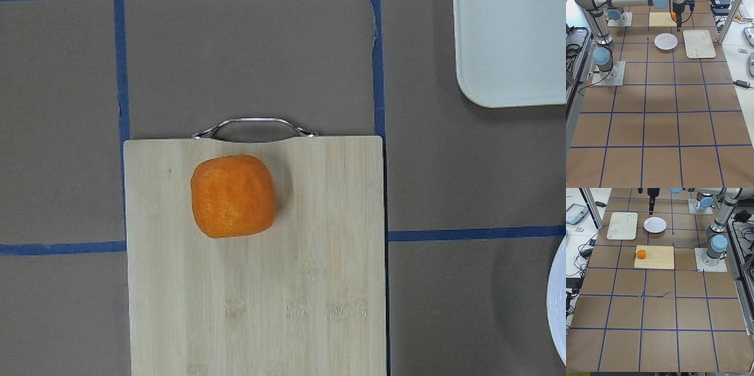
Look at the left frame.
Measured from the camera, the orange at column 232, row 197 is 431 mm away.
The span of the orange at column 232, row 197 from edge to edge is 68 mm.
